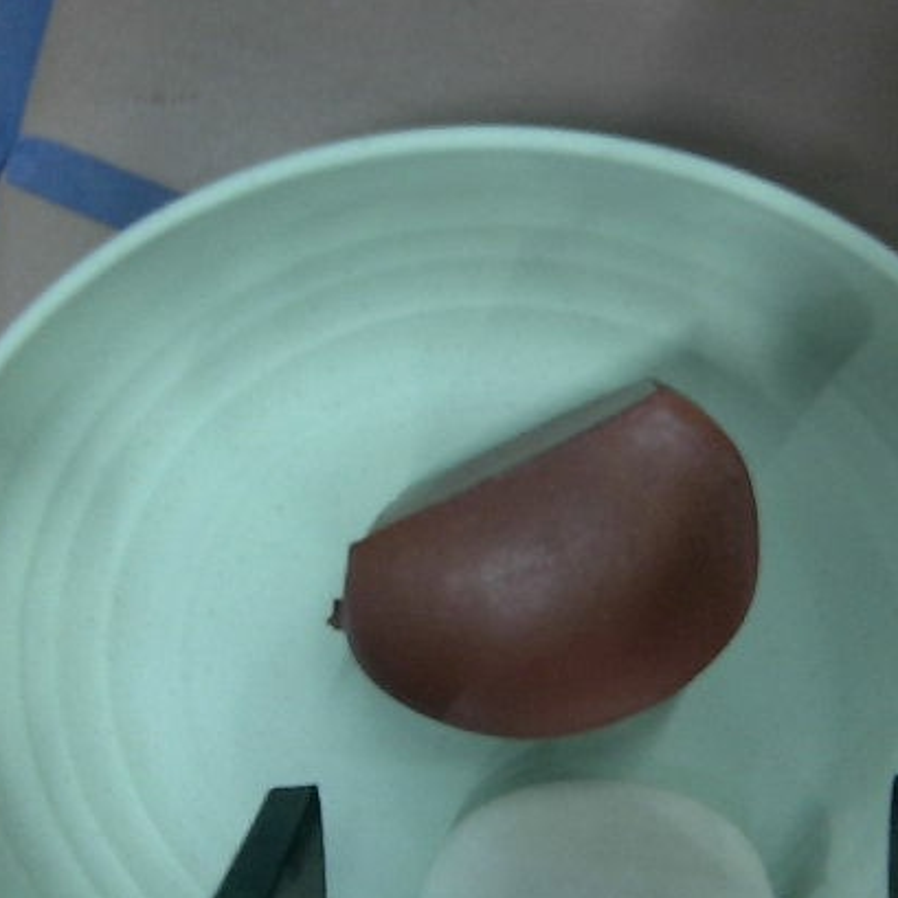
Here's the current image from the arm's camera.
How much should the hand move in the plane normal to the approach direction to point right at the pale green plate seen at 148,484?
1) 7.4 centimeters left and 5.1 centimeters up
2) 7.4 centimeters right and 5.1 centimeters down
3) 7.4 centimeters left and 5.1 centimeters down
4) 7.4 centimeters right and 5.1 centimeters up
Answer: 1)
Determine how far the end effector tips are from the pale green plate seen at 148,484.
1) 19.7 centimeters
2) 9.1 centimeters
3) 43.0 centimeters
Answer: 2)
